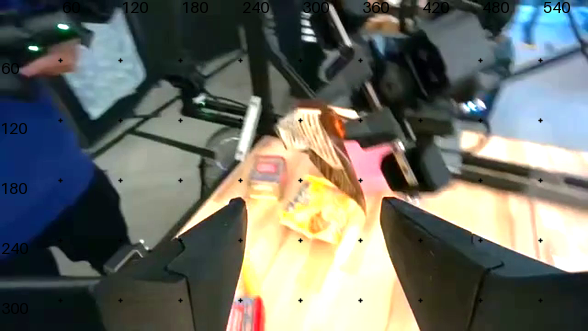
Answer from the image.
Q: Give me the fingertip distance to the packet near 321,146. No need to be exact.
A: 9 centimeters away.
